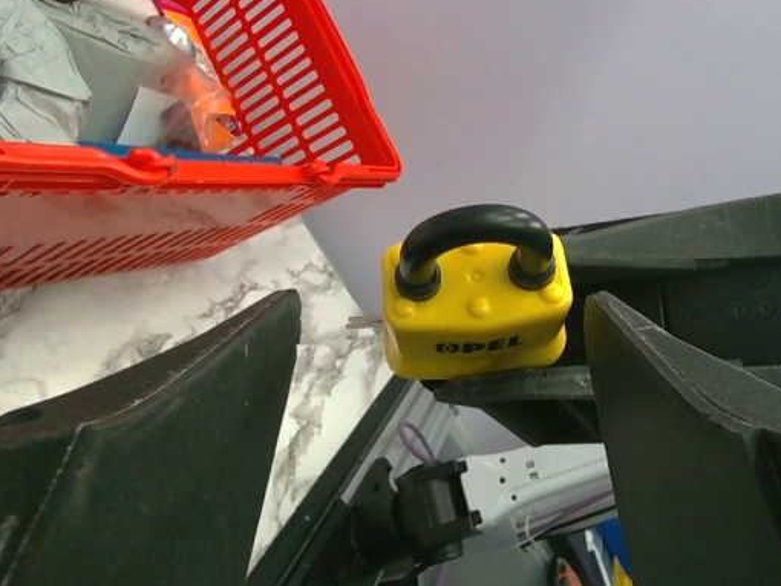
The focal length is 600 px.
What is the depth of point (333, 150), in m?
0.59
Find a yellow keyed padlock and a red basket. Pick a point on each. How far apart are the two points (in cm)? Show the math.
Yellow keyed padlock: pixel (477, 282), depth ≈ 13.7 cm
Red basket: pixel (60, 213), depth ≈ 33.5 cm
Gap in the image plane ≈ 23.2 cm
Depth gap = 33.5 − 13.7 = 19.8 cm
Straight-line distance = √(gap in the image plane² + depth gap²) = √(23.2² + 19.8²) = 30.5 cm
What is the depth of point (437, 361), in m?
0.15
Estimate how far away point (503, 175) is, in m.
0.79
